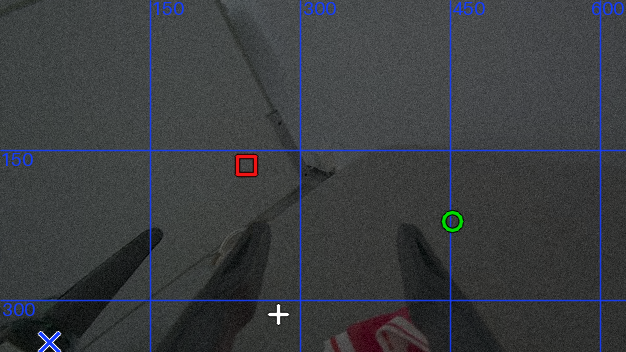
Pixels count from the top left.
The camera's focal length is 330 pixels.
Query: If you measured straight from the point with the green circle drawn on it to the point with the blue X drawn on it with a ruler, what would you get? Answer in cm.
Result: 33.4 cm
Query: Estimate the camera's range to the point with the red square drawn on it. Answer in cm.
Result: 115.1 cm
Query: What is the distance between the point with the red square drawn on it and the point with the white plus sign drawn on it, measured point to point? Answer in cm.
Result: 84.2 cm
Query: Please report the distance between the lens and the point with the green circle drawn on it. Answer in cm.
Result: 32.2 cm
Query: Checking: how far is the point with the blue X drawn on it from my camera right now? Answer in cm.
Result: 19.3 cm
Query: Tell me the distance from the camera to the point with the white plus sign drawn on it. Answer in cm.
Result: 35.3 cm
